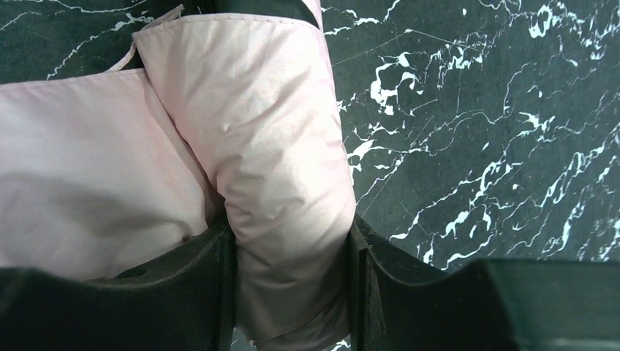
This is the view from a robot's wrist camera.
Determine the left-right offset of the fabric at (136, 144) from the fingertips. Measure in cm. Reply in plain English. 5.9 cm left or so.
Along the approach direction, how far is the fabric at (136, 144) past the fingertips? Measure in cm. Reply in plain English. Looks like 0.6 cm.
